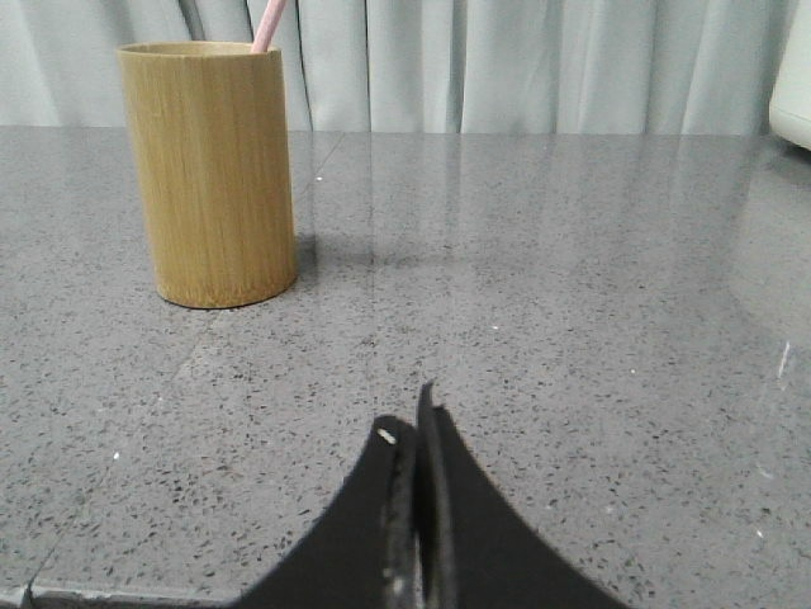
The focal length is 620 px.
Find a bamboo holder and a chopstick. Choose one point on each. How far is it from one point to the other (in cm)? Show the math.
Bamboo holder: pixel (209, 175), depth ≈ 31.1 cm
Chopstick: pixel (269, 22), depth ≈ 30.5 cm
Offset across the image ≈ 7.9 cm
Depth offset = 31.1 − 30.5 = 0.6 cm
Distance = √(offset across the image² + depth offset²) = √(7.9² + 0.6²) = 7.9 cm
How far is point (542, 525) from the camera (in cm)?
20.6
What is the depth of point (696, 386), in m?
0.277
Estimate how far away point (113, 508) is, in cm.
21.4
